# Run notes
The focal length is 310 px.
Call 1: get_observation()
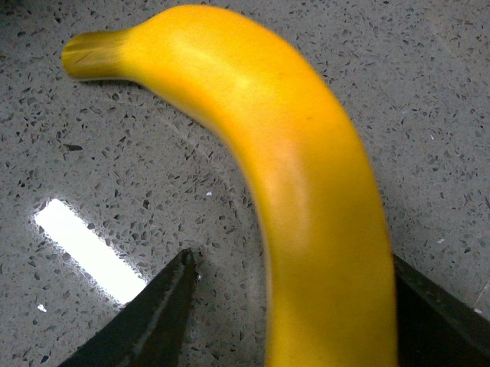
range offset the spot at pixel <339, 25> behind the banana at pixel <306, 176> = 5.8 centimetres
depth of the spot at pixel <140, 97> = 12.0 centimetres
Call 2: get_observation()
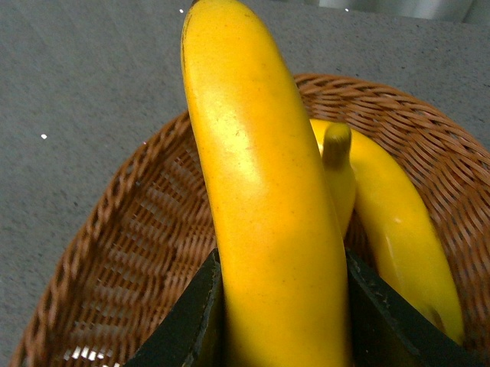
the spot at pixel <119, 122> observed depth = 31.8 centimetres
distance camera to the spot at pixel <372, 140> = 23.2 centimetres
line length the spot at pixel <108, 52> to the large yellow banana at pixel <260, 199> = 39.3 centimetres
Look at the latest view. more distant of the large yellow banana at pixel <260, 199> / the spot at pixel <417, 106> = the spot at pixel <417, 106>
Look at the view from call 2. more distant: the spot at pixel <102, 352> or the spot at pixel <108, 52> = the spot at pixel <108, 52>
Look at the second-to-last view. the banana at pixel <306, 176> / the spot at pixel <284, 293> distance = 3.1 centimetres
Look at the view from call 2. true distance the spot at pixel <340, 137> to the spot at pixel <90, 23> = 42.5 centimetres
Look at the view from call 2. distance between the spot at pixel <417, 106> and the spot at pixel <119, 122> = 27.3 centimetres
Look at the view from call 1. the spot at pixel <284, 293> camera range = 7.9 centimetres
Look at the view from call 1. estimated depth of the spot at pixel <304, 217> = 7.9 centimetres
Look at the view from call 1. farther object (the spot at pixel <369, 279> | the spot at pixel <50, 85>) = the spot at pixel <50, 85>
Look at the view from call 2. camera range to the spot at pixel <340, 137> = 15.3 centimetres
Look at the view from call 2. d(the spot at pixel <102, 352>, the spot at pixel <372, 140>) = 23.5 centimetres
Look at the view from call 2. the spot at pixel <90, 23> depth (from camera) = 41.9 centimetres
